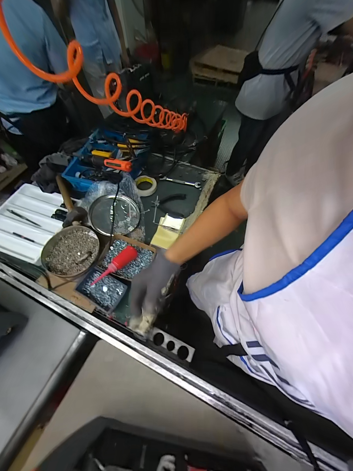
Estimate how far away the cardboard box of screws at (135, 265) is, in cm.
59.3
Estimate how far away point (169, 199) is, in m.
0.73
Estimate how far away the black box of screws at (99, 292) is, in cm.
54.0
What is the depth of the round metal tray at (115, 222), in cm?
67.8
